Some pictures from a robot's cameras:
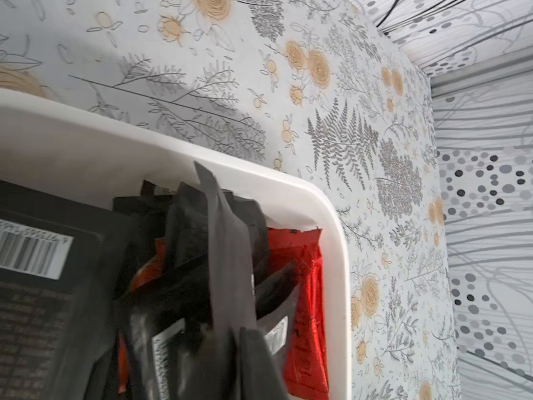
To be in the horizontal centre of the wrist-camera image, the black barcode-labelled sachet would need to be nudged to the right.
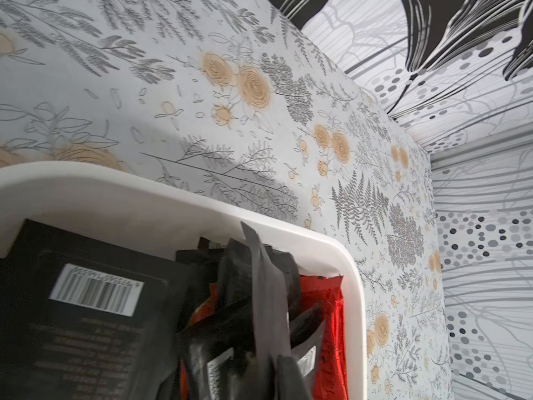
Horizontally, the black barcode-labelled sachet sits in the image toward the left.
